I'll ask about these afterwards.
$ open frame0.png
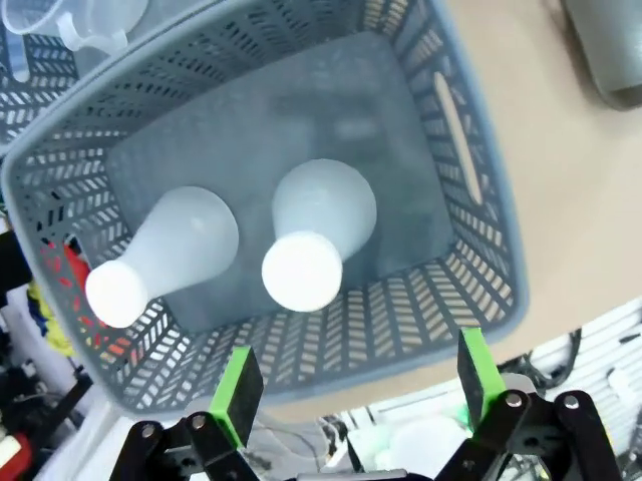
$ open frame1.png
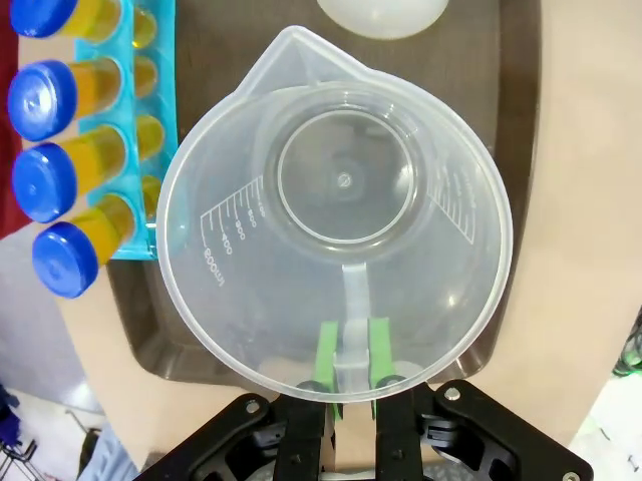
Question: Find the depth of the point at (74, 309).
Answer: 277 mm

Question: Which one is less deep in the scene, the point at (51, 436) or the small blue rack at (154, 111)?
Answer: the small blue rack at (154, 111)

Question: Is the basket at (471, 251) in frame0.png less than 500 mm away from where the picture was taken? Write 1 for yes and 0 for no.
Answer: 1

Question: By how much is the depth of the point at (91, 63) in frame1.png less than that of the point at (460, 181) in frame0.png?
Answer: 103 mm

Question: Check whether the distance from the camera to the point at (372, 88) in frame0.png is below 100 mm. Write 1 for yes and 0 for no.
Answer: 0

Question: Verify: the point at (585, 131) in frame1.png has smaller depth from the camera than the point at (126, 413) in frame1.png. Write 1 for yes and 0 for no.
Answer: 1

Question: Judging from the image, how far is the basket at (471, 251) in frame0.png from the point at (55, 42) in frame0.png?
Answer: 426 mm

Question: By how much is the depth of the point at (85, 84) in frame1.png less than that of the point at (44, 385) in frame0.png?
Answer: 1511 mm

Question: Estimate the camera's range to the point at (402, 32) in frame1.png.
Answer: 190 mm

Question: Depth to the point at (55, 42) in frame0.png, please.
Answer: 245 mm

